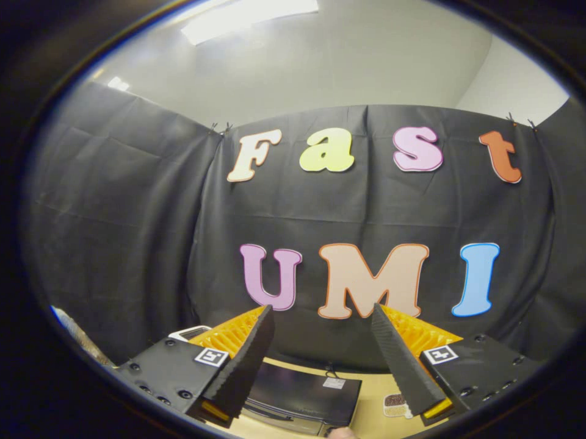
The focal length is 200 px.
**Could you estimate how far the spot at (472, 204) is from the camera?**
490 mm

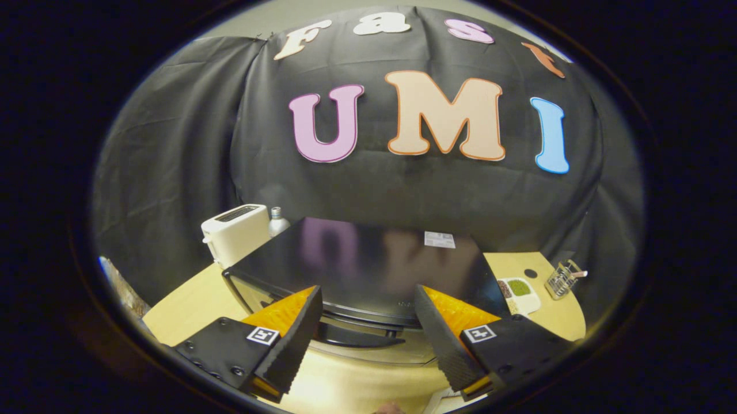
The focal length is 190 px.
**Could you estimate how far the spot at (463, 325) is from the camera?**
78 mm

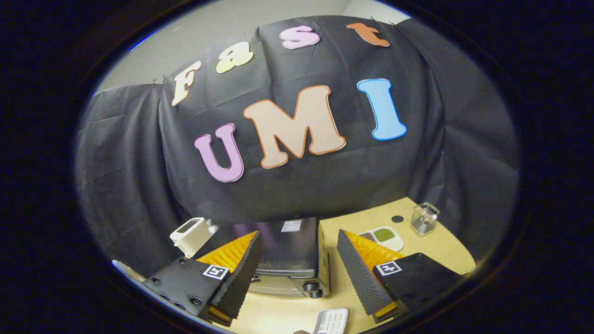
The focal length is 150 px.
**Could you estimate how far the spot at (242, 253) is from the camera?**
95 mm

